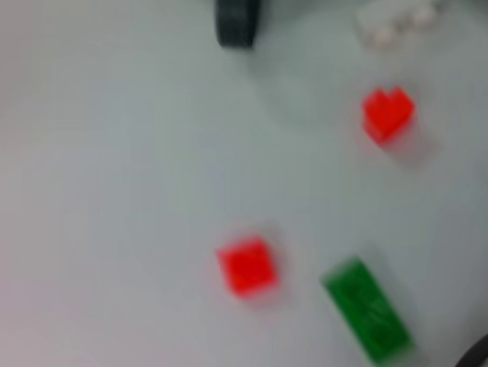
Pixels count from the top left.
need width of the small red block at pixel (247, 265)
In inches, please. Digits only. 0.7
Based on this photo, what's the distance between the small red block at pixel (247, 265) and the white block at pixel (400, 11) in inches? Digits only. 4.3
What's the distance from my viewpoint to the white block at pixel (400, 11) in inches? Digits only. 9.3
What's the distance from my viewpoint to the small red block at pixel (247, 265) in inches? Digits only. 8.6
